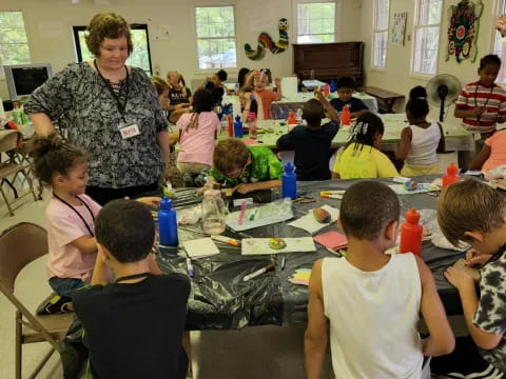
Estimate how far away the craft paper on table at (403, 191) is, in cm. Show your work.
Edge pixels: (391, 188), (440, 188)
Actual span ≈ 25.7 cm
Span in the image = 440 - 391 = 49 px
Focal length ≈ 420 px
Distance = focal length · actual span / span in the image = 420 · 25.7 / 49 = 220.3 cm
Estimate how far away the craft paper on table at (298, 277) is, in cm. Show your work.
Edge pixels: (288, 277), (309, 277)
Actual span ≈ 7.4 cm
Span in the image = 309 - 288 = 21 px
Distance = focal length · actual span / span in the image = 420 · 7.4 / 21 = 148.0 cm
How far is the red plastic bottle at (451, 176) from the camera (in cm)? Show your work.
Edge pixels: (454, 163), (443, 188)
Actual span ≈ 14.5 cm
Span in the image = √((454 - 443)² + (188 - 163)²) = 27 px
Distance = focal length · actual span / span in the image = 420 · 14.5 / 27 = 225.6 cm
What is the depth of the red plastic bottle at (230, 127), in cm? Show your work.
Edge pixels: (229, 114), (230, 137)
Actual span ≈ 20.4 cm
Span in the image = √((230 - 229)² + (137 - 114)²) = 23 px
Distance = focal length · actual span / span in the image = 420 · 20.4 / 23 = 372.5 cm
